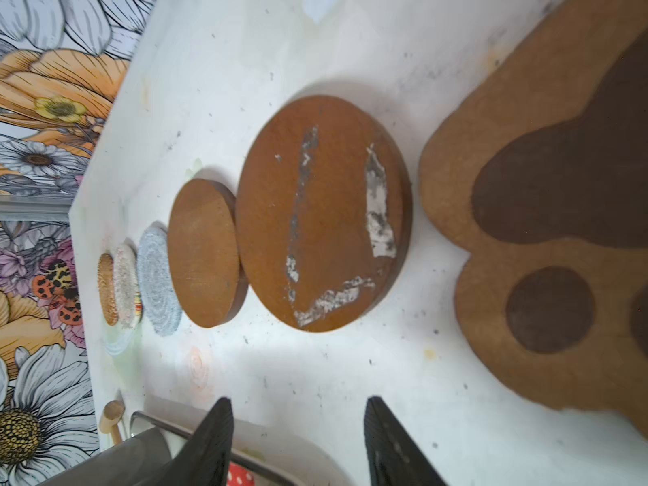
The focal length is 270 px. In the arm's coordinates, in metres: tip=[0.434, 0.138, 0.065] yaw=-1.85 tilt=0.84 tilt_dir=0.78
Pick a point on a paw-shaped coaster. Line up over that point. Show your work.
Paw-shaped coaster: at (558, 163)
Spot straight below the gripper: (369, 361)
Gap right in the picture ≈ 0.061 m
Gap up in the picture ≈ 0.077 m
Picture right, in the arm's axes = (cos(yaw), sin(yaw)) = (cos(-1.85), sin(-1.85)) = (-0.276, -0.961)
Picture up, in the arm's axes = (-sin(yaw), cos(yaw)) = (0.961, -0.276)
Move = gap right · picture right + gap up · picture up = 0.061 · (-0.276, -0.961) + 0.077 · (0.961, -0.276) = (0.057, -0.080) m
Goal = tip + move = (0.434, 0.138) + (0.057, -0.080) = (0.491, 0.058) m
Length of the move = √(0.057² + (-0.080)²) = 0.098 m
Already lined up (within 0.02 m)? 0.098 ≥ 0.02, so no
